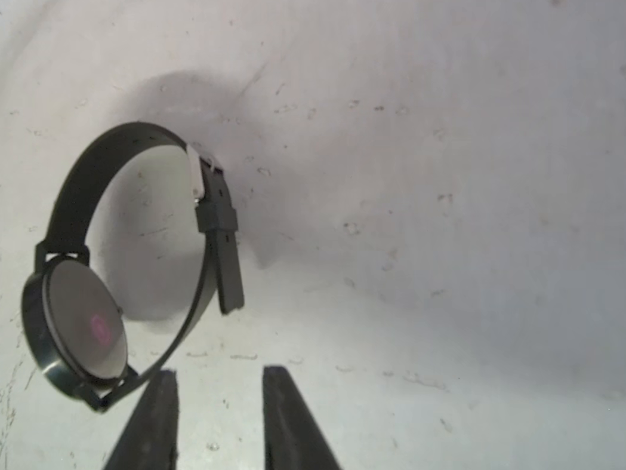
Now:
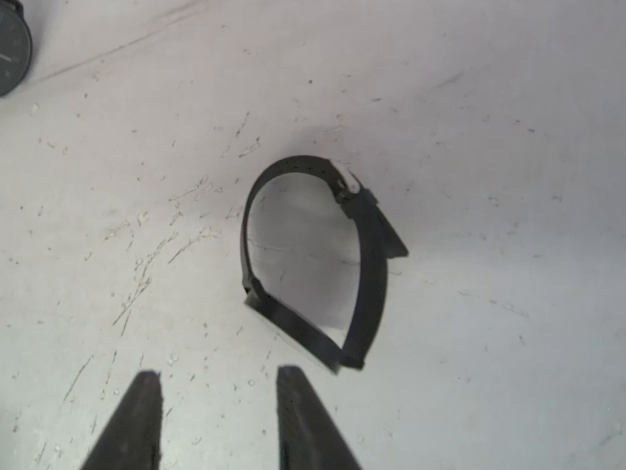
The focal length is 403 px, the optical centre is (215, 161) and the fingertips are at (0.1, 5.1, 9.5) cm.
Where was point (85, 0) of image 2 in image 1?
out of view
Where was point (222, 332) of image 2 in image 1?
[89, 461]
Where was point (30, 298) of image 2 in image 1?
out of view
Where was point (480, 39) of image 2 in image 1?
[278, 6]
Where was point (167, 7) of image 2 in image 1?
out of view
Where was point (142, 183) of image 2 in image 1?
out of view
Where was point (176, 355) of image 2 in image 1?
out of view
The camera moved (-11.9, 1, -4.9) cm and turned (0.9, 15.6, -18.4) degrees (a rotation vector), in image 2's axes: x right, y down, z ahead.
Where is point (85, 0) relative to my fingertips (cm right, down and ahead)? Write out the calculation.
Match in image 1: out of view, so can't triangulate
Depth ≈ 19.4 cm
Right of the camera ≈ -6.2 cm
Down from the camera ≈ -7.2 cm
From the fingertips = (right, down, depth) − fingertips = (-6.2, -7.2, 19.4) − (0.1, 5.1, 9.5) = (-6.3, -12.3, 9.9) cm
Between the fingers? no
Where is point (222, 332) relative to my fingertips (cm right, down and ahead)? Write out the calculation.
Match in image 1: (89, 461)
Lens distortion: small
Corrected for the turn = (89, 461) rotated by (-0.9, -15.6, 18.4) degrees = (-161, 440)
Parallax in x = -161 − 222 = -383 px
Pixels from centre = -161 − 215 = -376 px
Depth = (focal length × move right − pixels from centre × move ahead) / parallax = (403 × (-11.9) − (-376) × (-4.9)) / (-383) = (-4795.7 − 1842.4) / (-383) = -6638.1 / (-383) = 17.3 cm
Right of the camera ≈ 0.3 cm
Down from the camera ≈ 6.9 cm
From the fingertips = (right, down, depth) − fingertips = (0.3, 6.9, 17.3) − (0.1, 5.1, 9.5) = (0.2, 1.8, 7.8) cm
Between the fingers? no
